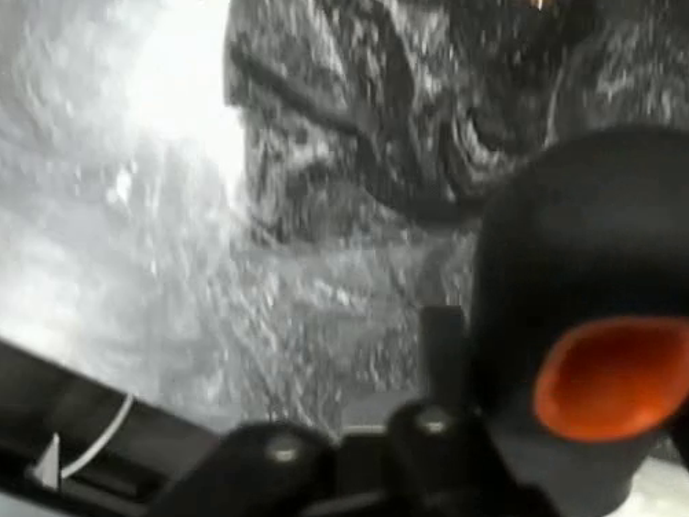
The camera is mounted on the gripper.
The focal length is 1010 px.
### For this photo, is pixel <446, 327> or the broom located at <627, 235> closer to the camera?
That would be the broom located at <627, 235>.

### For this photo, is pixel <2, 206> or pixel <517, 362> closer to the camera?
That would be pixel <517, 362>.

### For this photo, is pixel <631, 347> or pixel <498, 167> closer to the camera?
That would be pixel <631, 347>.

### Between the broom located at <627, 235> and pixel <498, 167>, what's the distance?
12.3 inches

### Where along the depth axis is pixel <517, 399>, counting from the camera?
Pixel <517, 399> sits about 5.6 inches away.

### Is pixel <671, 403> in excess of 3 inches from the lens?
Yes.

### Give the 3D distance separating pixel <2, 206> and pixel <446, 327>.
Somewhere around 12.1 inches.

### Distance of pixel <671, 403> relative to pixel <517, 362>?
Close to 1.0 inches.

